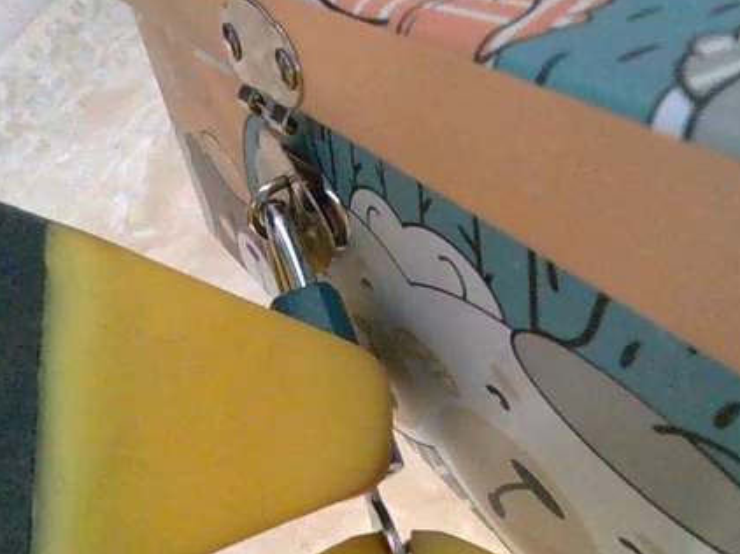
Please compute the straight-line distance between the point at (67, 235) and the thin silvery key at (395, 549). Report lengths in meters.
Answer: 0.05
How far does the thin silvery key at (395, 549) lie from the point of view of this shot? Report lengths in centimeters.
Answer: 8
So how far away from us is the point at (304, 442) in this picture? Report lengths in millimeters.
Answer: 72
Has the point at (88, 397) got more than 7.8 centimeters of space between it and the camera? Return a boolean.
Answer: false
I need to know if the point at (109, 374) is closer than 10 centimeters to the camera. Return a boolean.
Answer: true
